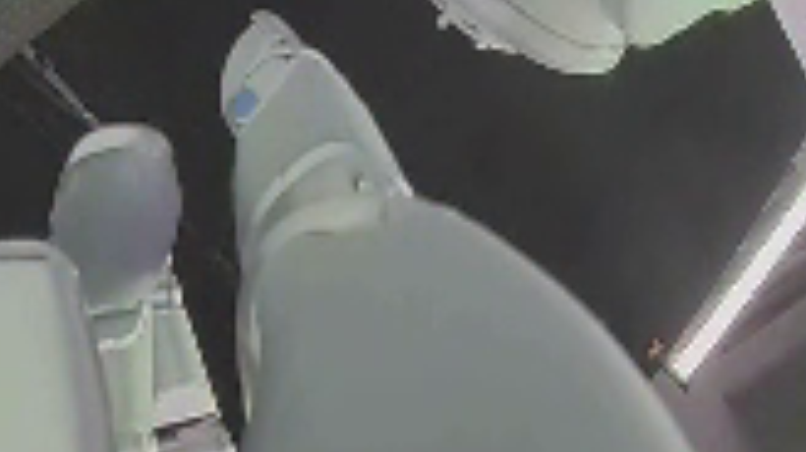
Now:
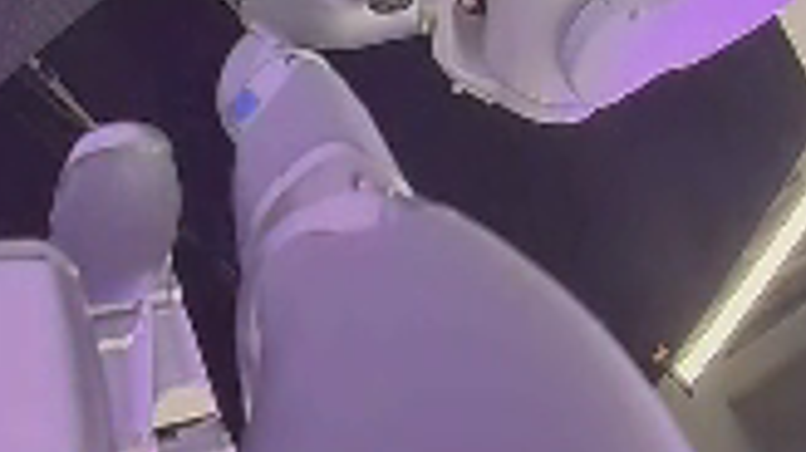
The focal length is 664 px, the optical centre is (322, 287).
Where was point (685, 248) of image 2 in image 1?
[681, 243]
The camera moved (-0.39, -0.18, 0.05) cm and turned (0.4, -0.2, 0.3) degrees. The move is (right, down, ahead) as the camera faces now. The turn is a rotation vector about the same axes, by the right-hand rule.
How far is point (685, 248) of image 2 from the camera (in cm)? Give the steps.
Match in image 1: (681, 243)
Lens distortion: too large to triangulate
Depth ≈ 116.5 cm
